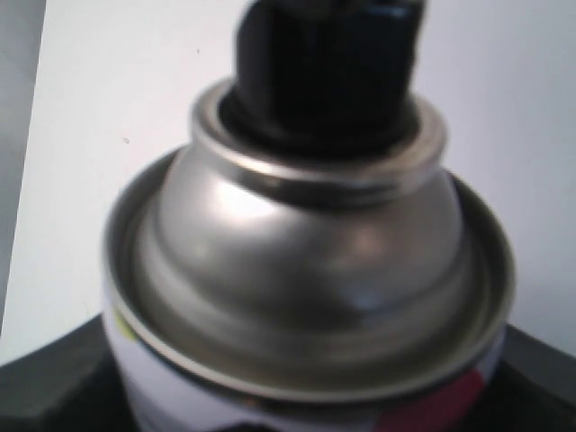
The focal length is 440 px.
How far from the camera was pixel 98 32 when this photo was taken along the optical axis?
288 mm

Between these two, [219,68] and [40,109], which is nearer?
[219,68]

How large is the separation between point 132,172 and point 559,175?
219mm

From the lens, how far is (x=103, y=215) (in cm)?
28.9

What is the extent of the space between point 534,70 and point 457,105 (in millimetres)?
22

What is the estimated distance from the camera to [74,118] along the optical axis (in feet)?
1.027

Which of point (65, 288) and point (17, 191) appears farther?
point (17, 191)

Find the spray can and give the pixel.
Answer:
(306, 271)

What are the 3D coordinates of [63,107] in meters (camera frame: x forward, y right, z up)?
(0.325, -0.162, 0.064)

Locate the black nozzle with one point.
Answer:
(328,73)

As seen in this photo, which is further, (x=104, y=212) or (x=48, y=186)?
(x=48, y=186)

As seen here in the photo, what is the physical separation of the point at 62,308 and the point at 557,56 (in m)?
0.339

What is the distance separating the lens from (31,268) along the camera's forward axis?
0.369 meters

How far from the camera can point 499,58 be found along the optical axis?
132 mm

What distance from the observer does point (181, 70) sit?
23.2 centimetres

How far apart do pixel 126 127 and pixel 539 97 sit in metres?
0.221

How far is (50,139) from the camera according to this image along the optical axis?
0.340m

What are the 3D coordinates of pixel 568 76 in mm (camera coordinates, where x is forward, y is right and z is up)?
(120, 76, 32)

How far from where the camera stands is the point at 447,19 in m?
0.141
